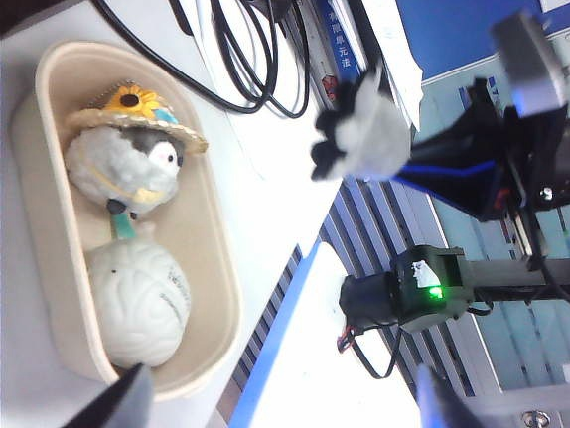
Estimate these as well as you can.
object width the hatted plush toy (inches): 2.6
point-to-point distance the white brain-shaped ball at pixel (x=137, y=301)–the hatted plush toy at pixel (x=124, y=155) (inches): 2.9
